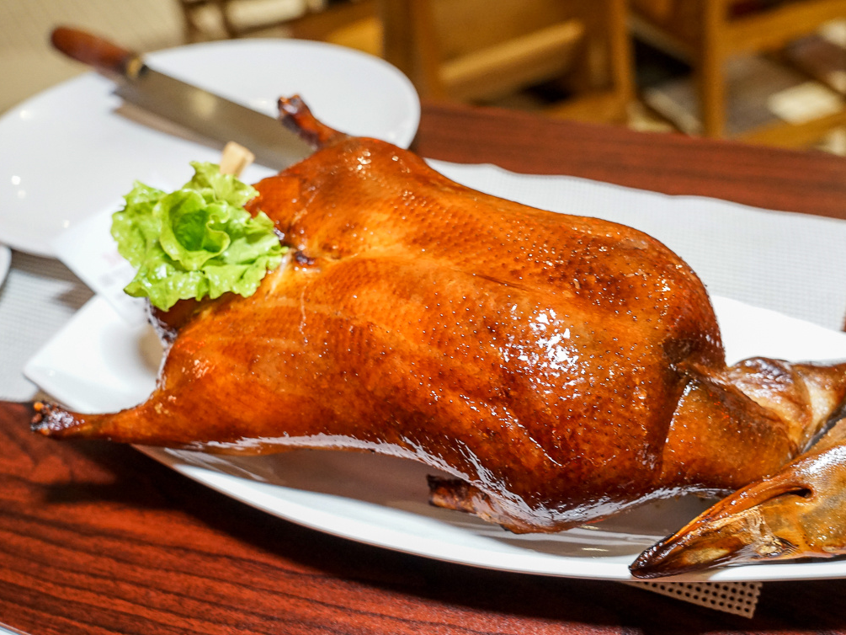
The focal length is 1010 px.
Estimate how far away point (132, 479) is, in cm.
67.5
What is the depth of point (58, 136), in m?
0.911
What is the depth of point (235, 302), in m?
0.610
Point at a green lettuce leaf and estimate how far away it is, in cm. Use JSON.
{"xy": [196, 238], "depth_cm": 61.0}
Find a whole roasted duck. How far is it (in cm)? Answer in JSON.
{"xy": [535, 374], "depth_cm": 51.9}
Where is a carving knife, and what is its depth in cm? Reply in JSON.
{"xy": [183, 100], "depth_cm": 87.9}
